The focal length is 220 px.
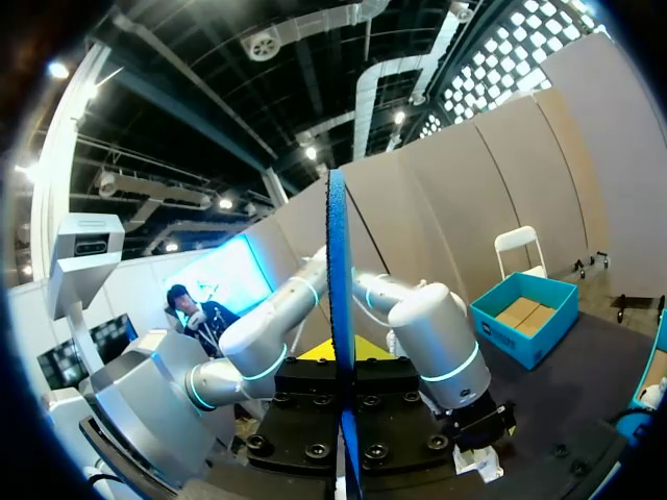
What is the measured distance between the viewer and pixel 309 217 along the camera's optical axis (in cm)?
190.1

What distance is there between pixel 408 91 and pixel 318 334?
6.019 metres

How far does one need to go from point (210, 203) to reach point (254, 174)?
1522mm

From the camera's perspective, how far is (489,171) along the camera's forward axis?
1629 mm

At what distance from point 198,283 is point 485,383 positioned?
7.392ft

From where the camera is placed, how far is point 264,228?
2.033 metres

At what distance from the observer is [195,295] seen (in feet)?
5.726

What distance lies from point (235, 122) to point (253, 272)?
3.792 metres

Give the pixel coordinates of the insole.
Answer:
(336, 314)

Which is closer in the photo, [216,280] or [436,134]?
[436,134]

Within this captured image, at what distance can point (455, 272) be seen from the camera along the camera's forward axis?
6.413 feet

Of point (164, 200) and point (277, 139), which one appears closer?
point (164, 200)

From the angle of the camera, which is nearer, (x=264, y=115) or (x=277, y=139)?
(x=264, y=115)

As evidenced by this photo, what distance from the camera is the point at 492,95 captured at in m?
3.000

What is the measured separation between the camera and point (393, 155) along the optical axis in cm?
179.9

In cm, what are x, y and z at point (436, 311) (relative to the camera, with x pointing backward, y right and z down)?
(-24.5, 10.6, 6.8)

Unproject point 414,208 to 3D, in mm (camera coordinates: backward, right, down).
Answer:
(-1841, 580, -415)

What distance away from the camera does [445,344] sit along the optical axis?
23.8cm
